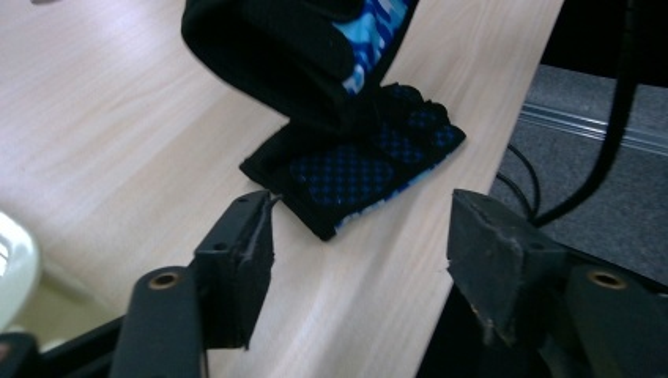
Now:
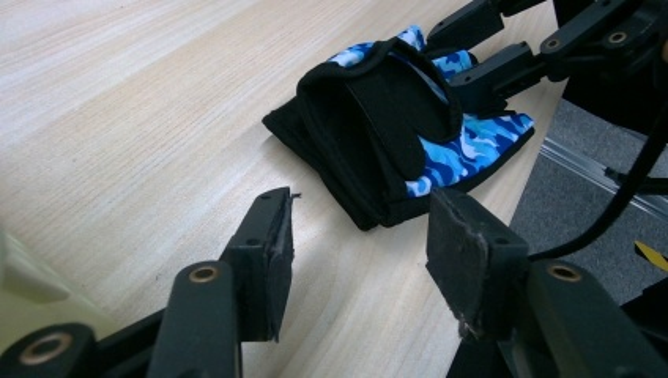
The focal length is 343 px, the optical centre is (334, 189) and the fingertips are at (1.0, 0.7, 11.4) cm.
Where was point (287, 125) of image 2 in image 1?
[257, 169]
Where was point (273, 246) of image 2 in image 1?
[241, 251]
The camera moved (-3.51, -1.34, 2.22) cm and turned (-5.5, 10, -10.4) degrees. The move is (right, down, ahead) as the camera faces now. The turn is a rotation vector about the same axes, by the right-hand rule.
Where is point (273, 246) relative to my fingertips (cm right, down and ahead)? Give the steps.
Same point in image 1: (241, 251)
Lens distortion: small
Corrected for the turn = (241, 251) rotated by (5.5, -10, 10.4) degrees = (167, 196)
Parallax in x = 167 - 273 = -106 px
Pixels from centre = 167 - 334 = -167 px
Depth = (focal length · move right - pixels from centre · move ahead) / parallax = (343 · (-3.51) - (-167) · 2.22) / (-106) = (-1203.93 - (-370.74)) / (-106) = -833.19 / (-106) = 7.9 cm
Right of the camera = (x - centre x) · depth / focal length = (273 - 334) · 7.9 / 343 = -1.4 cm
Down from the camera = (y - centre y) · depth / focal length = (246 - 189) · 7.9 / 343 = 1.3 cm
From the fingertips = (right, down, depth) - fingertips = (-1.4, 1.3, 7.9) - (1.0, 0.7, 11.4) = (-2.4, 0.6, -3.5) cm
Between the fingers? maybe
